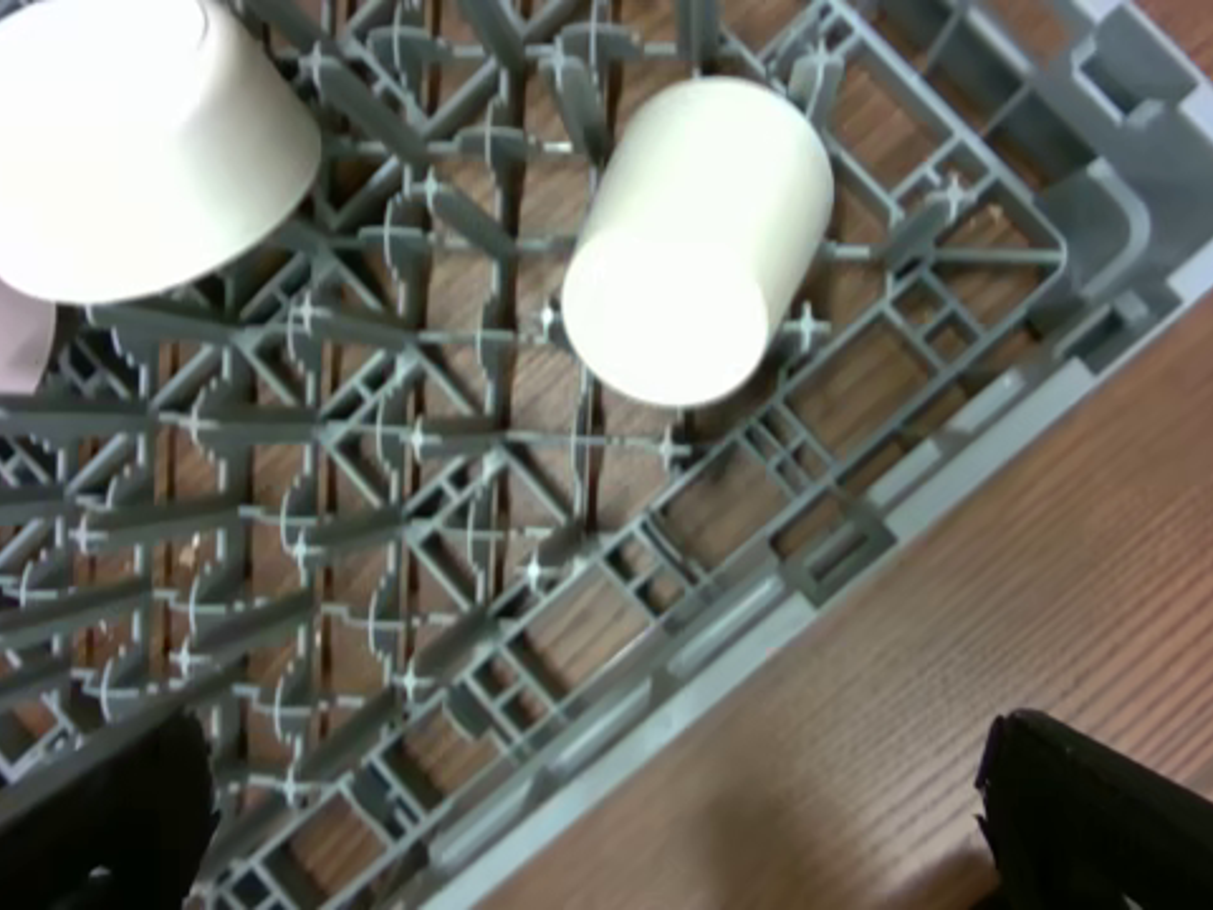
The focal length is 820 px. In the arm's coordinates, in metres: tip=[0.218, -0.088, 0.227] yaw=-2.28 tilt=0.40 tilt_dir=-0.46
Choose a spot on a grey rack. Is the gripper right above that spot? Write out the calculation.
Grey rack: at (1072, 218)
Going straight down, the gripper lands at: (657, 517)
Offset right in the image ≈ 0.141 m
Offset up in the image ≈ 0.108 m
Image right, in the arm's axes = (cos(yaw), sin(yaw)) = (cos(-2.28), sin(-2.28)) = (-0.651, -0.759)
Image up, in the arm's axes = (-sin(yaw), cos(yaw)) = (0.759, -0.651)
Move = offset right × image right + offset up × image up = 0.141 × (-0.651, -0.759) + 0.108 × (0.759, -0.651) = (-0.010, -0.177) m
Target = tip + move = (0.218, -0.088) + (-0.010, -0.177) = (0.208, -0.265) m
Length of the move = √((-0.010)² + (-0.177)²) = 0.177 m
Lined up (within 0.02 m)? 0.177 ≥ 0.02, so no
